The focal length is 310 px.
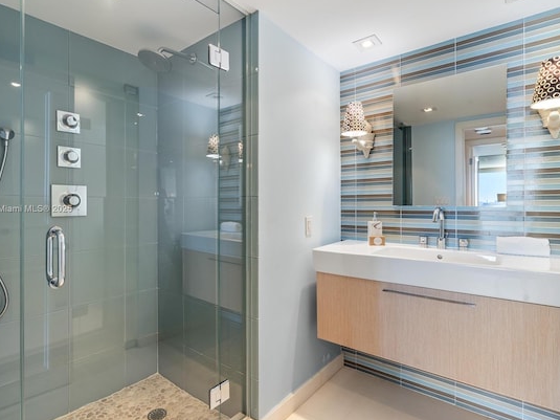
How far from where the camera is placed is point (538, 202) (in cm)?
174

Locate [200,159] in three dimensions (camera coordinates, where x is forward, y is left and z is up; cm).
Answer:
(173, 45, 28)

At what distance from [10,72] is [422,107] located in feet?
7.49

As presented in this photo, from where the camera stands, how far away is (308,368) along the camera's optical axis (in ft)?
6.74

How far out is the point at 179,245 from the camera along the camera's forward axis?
1.83 meters

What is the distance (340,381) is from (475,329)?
1.10m

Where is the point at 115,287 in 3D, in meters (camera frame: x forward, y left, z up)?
(1.83, 0.99, -0.47)

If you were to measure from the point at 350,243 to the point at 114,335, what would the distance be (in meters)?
1.64

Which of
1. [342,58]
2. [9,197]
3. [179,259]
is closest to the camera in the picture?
[9,197]

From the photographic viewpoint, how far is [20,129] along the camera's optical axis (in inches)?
54.9

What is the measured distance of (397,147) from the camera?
2.19 m

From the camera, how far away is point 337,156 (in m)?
2.39

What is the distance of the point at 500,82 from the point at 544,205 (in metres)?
0.75

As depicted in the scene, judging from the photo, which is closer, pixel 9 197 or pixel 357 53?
pixel 9 197

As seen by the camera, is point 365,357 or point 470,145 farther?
point 365,357

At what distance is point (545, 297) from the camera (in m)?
1.32

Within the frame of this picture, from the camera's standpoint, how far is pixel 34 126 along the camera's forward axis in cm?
143

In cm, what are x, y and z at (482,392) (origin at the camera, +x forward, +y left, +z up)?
(189, -121, -109)

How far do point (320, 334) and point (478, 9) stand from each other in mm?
2040

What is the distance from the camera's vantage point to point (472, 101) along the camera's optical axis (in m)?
1.93

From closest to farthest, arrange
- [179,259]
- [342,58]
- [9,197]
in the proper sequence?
[9,197], [179,259], [342,58]

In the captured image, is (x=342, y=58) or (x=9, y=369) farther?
(x=342, y=58)

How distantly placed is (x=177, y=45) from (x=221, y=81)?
0.30 meters
